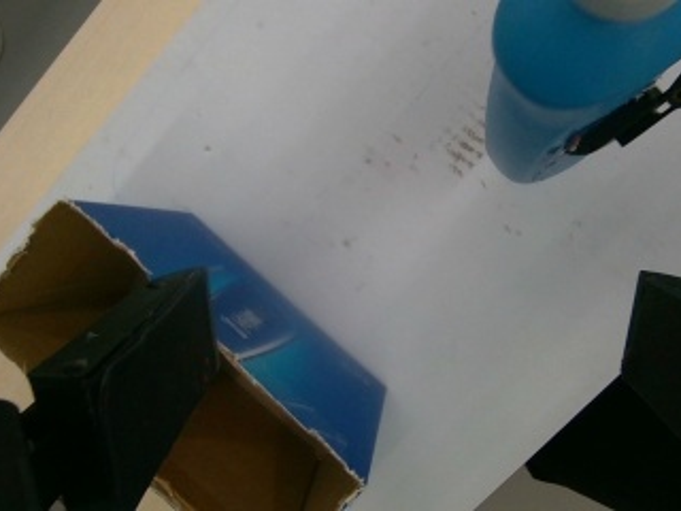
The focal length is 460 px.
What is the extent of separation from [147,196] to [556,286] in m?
0.383

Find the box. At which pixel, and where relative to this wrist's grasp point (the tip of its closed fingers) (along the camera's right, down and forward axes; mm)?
(271, 352), offset (-63, 57, 200)

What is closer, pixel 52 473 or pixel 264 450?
pixel 52 473

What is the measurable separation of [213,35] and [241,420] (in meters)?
0.344

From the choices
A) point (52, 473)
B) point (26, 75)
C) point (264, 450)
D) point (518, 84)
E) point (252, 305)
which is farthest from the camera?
point (26, 75)

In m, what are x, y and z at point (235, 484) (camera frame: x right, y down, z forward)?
(-0.075, 0.165, 0.336)

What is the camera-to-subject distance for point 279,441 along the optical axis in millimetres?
418

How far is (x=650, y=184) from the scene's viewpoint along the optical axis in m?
0.380

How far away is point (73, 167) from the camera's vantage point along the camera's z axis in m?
0.452

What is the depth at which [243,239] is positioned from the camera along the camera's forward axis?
0.435m

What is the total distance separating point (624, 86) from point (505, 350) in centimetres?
31.6

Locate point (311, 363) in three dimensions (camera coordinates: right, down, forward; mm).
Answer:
(-21, 81, 350)

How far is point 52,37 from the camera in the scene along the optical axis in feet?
3.860

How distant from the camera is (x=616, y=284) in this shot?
1.279 ft

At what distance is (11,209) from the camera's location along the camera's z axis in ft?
1.565

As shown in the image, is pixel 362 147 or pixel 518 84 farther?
pixel 362 147

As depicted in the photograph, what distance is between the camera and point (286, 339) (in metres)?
0.350

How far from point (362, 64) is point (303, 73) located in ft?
0.177

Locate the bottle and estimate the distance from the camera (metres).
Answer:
(569, 73), 0.129 metres
